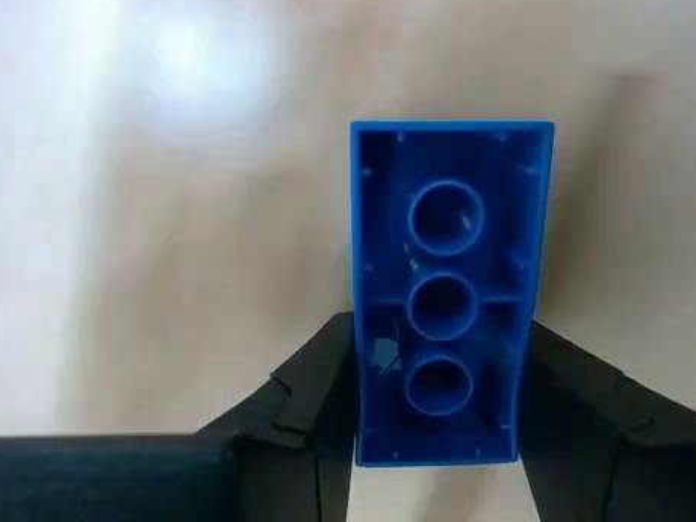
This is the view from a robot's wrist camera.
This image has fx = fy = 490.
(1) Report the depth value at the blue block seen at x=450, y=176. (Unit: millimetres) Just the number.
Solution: 81
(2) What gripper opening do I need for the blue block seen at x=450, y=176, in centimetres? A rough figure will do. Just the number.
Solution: 3
